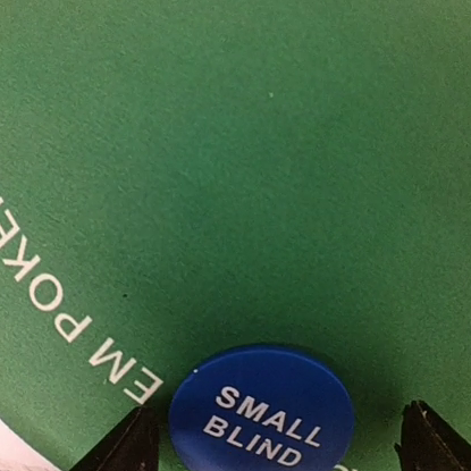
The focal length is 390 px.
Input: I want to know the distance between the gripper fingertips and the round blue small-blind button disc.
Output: About 0.8 cm.
